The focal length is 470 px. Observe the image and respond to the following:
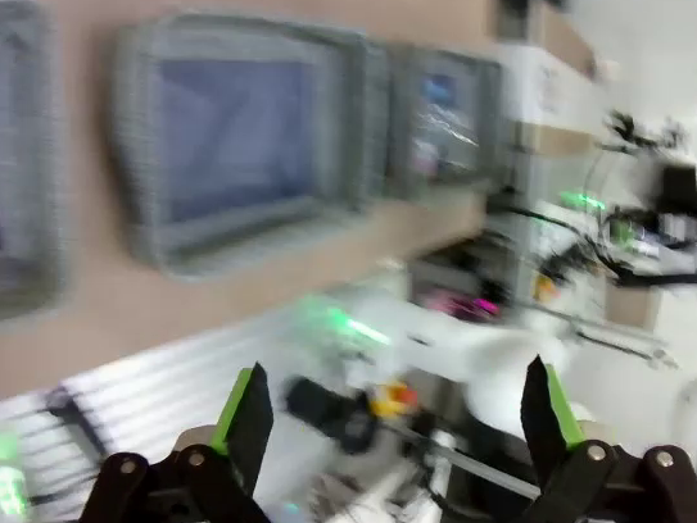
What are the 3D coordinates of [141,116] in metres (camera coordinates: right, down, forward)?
(-0.153, -0.106, 0.308)

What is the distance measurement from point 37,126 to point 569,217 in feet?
5.91

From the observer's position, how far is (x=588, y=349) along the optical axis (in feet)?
10.83

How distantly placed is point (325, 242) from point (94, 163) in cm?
32.5

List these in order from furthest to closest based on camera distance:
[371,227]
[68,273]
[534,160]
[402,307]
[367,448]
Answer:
[534,160] → [367,448] → [402,307] → [371,227] → [68,273]

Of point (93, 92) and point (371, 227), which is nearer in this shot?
point (93, 92)

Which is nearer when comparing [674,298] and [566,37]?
[566,37]

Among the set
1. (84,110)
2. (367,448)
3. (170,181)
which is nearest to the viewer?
(84,110)

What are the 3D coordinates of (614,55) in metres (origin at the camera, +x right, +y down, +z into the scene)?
(1.881, -1.472, 2.714)

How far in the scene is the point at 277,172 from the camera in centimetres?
51.9

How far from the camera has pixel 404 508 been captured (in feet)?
3.30

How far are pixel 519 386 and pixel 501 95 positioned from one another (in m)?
0.49

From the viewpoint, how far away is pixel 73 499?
520mm

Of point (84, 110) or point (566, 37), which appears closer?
point (84, 110)

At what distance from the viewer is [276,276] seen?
1.848 feet

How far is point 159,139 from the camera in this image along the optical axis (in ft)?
1.30

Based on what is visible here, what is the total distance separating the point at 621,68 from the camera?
8.875ft

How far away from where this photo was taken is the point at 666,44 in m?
2.43

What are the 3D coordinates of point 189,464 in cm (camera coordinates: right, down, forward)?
(-3.7, 4.7, 9.6)

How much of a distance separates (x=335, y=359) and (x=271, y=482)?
0.29 metres

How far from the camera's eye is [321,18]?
0.51 meters

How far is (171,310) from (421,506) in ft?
3.47

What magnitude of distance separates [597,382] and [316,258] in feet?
11.49
